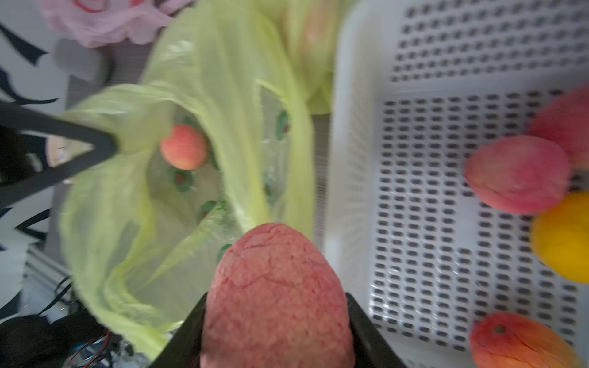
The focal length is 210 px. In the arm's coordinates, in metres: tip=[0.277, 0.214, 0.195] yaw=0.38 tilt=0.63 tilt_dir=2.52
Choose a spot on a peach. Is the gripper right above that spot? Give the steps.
Peach: pixel (277, 286)
Where the gripper would land: (285, 303)
Gap right in the image ~ 0.008 m, ignoring height (the point only appears left of the landing spot because of the viewpoint)
Gap up in the image ~ 0.017 m
Image right, in the arm's axes = (cos(yaw), sin(yaw)) = (cos(0.38), sin(0.38)) = (0.929, 0.371)
Image up, in the arm's axes = (-sin(yaw), cos(yaw)) = (-0.371, 0.929)
Move = gap right * image right + gap up * image up = 0.008 * (0.929, 0.371) + 0.017 * (-0.371, 0.929) = (0.001, 0.019) m
Goal = tip + move = (0.277, 0.214) + (0.001, 0.019) = (0.278, 0.233) m
Distance to move = sqrt(0.001**2 + 0.019**2) = 0.019 m
Lined up (within 0.02 m)? 0.019 < 0.02, so yes
